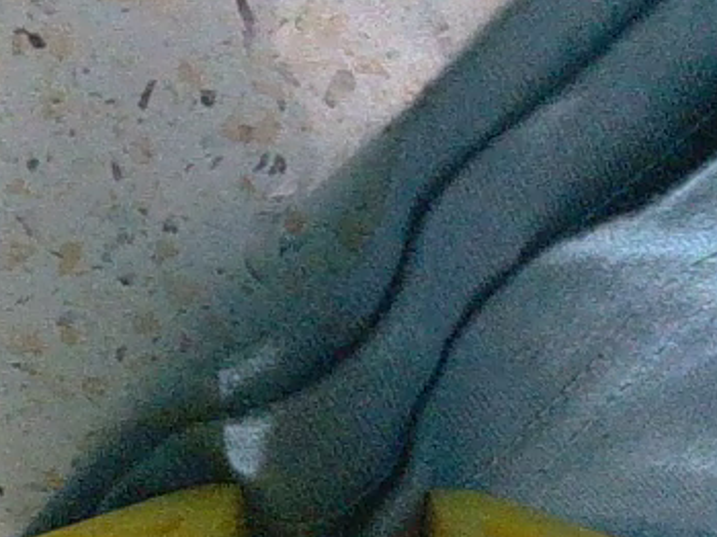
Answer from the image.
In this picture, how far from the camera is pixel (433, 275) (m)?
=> 0.090 meters
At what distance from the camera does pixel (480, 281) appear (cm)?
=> 9.3 centimeters
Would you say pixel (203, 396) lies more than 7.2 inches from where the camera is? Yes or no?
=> no
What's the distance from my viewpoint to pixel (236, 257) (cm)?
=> 8.6 centimeters
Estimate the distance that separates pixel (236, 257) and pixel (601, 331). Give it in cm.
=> 4.5 centimeters
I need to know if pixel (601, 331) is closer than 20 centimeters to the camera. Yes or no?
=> yes
